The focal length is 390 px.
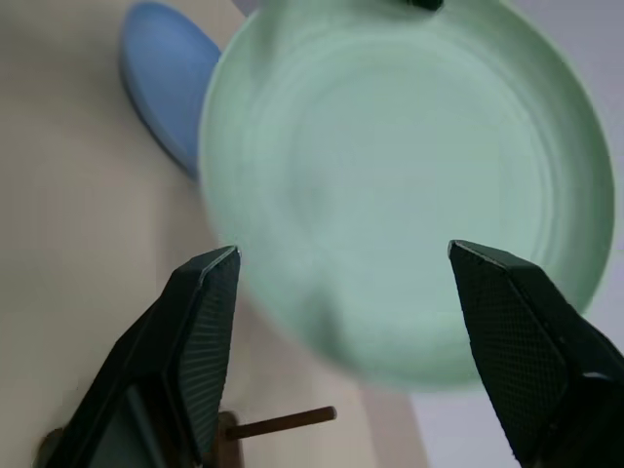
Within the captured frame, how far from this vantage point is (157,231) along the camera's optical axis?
0.27 meters

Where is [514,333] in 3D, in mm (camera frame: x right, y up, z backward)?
(39, -18, -71)

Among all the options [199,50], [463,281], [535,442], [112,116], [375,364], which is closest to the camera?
[535,442]

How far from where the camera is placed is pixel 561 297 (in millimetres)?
69

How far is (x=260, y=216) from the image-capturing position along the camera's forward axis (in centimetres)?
16.9

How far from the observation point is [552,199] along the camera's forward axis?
0.19 metres

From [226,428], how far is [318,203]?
145 mm

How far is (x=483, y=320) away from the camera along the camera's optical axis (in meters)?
0.08

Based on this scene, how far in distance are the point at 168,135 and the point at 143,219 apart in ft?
0.26

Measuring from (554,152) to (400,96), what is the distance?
85 mm

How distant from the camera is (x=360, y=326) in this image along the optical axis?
0.17m

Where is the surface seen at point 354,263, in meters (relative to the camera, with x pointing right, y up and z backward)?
(0.022, -0.013, -0.177)

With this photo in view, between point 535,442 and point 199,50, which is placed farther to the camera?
point 199,50

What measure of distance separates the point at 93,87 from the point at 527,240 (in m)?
0.29

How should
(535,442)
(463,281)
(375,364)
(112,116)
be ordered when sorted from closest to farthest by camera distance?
1. (535,442)
2. (463,281)
3. (375,364)
4. (112,116)

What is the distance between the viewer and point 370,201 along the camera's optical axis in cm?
18.5

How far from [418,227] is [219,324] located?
0.13m

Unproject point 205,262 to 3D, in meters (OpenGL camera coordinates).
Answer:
(-0.022, -0.006, -0.083)

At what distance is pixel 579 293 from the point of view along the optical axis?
0.554ft

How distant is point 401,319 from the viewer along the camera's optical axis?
0.562ft

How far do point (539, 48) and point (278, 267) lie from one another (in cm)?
17.4

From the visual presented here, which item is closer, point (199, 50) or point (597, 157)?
point (597, 157)

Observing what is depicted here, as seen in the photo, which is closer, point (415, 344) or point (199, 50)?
point (415, 344)
